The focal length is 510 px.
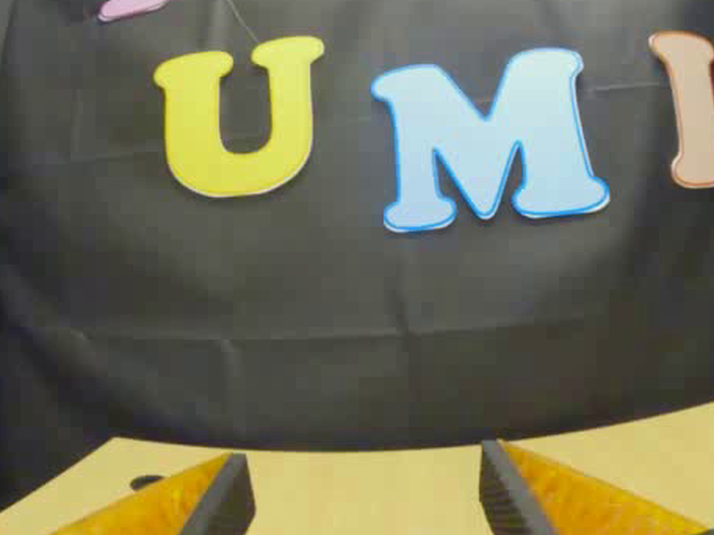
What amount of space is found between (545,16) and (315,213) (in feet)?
2.173

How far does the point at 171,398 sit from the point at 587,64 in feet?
3.738

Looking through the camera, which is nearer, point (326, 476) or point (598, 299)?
point (326, 476)

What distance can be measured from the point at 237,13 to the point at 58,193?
59.4cm

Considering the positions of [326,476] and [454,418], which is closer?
[326,476]

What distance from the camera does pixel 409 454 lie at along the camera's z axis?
2.481 ft

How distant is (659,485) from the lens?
51.3 centimetres

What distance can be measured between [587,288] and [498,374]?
25.0cm

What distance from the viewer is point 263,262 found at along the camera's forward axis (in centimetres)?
93.7

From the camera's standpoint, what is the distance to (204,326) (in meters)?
0.944

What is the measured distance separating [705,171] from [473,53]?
542 millimetres

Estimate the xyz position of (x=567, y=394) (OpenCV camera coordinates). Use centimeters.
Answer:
(40.6, 28.9, 88.8)

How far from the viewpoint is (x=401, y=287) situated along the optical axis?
924 millimetres

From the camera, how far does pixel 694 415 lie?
2.260 ft

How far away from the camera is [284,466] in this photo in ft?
2.397

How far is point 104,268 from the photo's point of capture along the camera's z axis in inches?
37.41

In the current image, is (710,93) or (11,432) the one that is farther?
(11,432)

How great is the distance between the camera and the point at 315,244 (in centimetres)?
93.2

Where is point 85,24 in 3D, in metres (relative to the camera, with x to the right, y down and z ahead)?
(-0.667, -0.654, 0.950)

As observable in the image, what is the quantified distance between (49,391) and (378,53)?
1103 mm

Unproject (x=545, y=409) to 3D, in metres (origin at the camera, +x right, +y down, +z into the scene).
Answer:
(0.365, 0.320, 0.897)
